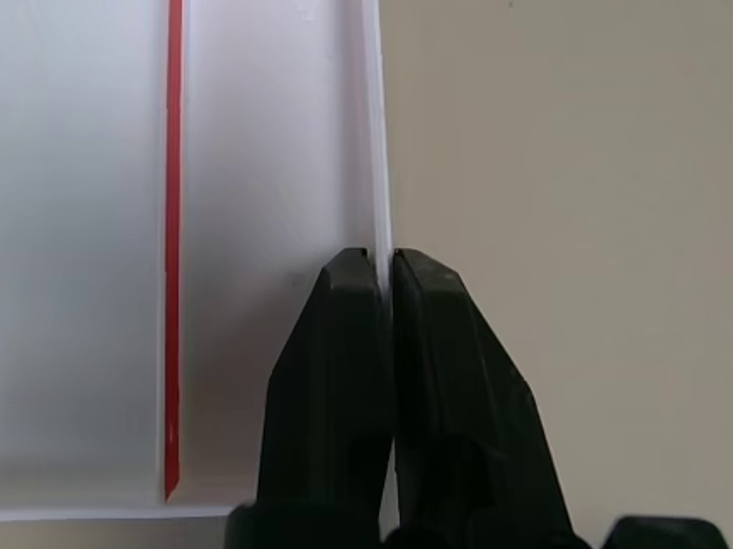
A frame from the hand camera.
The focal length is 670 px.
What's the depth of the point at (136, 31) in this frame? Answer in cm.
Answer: 12.4 centimetres.
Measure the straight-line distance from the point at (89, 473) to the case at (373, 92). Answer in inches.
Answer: 3.2 inches.
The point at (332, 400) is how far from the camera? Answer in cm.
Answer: 7.9 centimetres.
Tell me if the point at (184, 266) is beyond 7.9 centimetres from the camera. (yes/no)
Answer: Yes.
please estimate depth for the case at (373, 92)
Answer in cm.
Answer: 12.1 centimetres.
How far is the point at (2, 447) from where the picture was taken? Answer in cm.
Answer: 10.9 centimetres.
